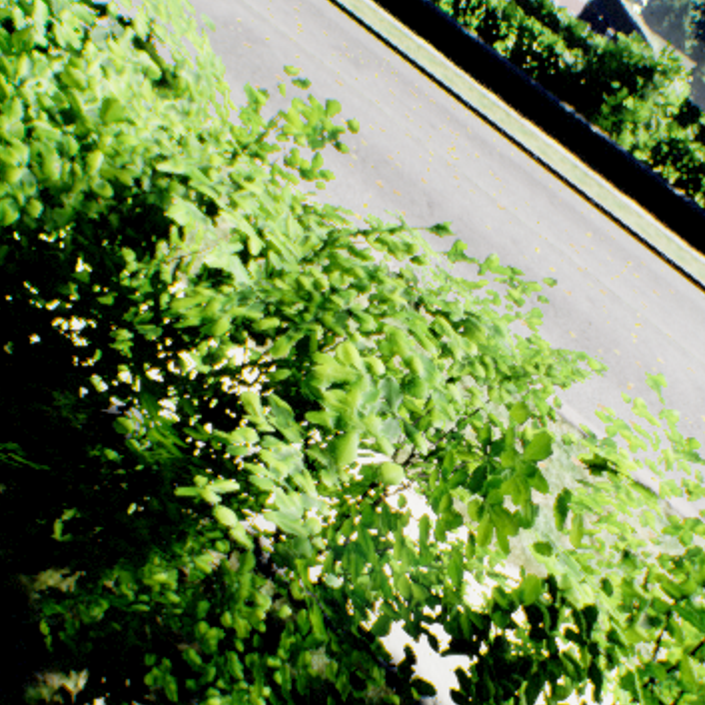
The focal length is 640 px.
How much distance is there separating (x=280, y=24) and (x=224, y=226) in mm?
7340

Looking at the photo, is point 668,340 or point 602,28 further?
point 602,28

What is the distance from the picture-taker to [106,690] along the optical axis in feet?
5.87

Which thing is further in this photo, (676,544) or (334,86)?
(334,86)

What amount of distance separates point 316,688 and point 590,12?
214 feet

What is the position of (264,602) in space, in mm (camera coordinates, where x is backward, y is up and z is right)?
(-1630, -651, -220)

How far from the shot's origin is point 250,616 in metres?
1.61

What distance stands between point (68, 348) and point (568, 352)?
53.7 inches

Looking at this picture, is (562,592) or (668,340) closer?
(562,592)

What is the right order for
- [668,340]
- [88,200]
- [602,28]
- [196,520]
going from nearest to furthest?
[88,200] < [196,520] < [668,340] < [602,28]

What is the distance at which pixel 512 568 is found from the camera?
136 inches

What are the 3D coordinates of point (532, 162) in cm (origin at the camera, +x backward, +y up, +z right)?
(-1314, 377, 372)

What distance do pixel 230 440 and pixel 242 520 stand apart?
1.44 m

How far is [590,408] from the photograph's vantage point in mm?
5756

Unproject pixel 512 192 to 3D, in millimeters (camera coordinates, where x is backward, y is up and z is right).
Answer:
(-10389, 2506, 2627)

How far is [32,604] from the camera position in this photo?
2.41 meters

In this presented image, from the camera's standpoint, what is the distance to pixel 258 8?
11.1 metres

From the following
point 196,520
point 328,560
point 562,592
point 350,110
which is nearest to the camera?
point 562,592

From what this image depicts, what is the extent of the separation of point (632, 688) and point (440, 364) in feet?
4.46

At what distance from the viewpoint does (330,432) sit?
8.00 feet

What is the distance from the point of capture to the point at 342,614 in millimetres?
1329

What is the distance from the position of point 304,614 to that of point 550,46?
1775 cm

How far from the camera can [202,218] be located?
1.29m
